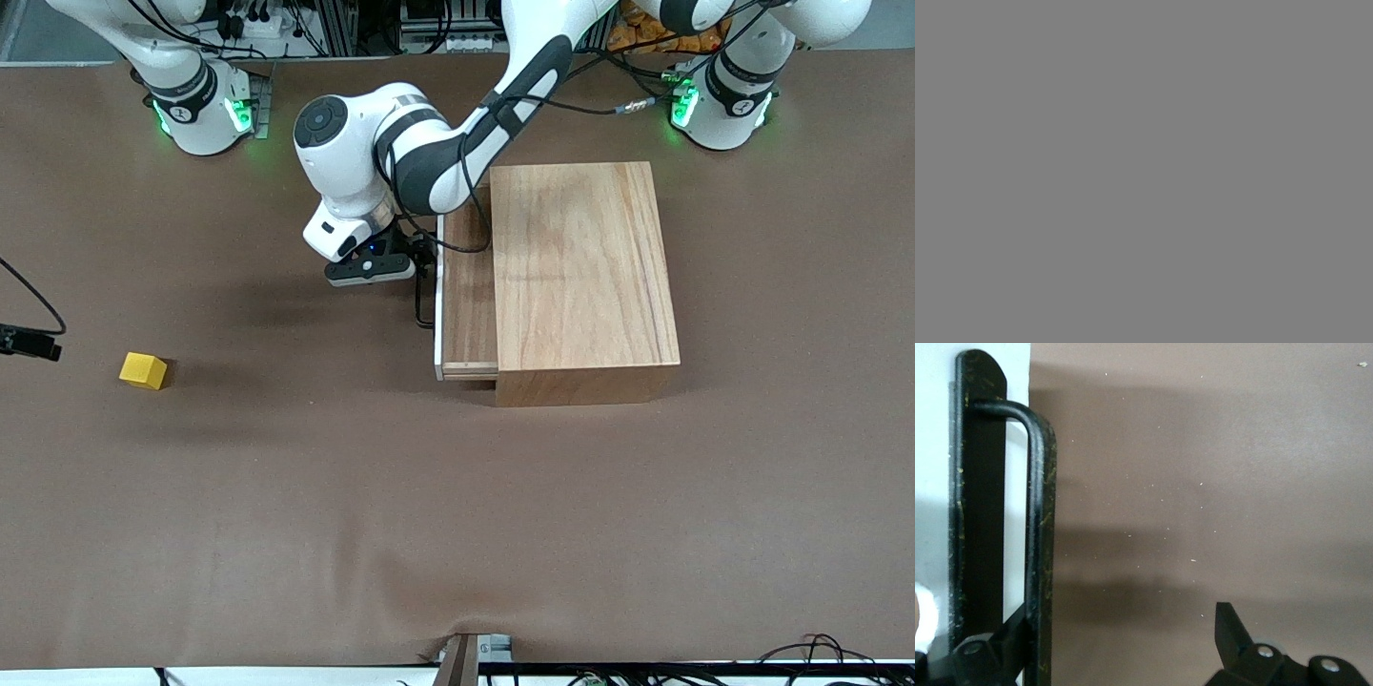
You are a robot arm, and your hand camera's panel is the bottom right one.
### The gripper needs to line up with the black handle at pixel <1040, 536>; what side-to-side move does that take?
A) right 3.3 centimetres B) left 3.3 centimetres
B) left 3.3 centimetres

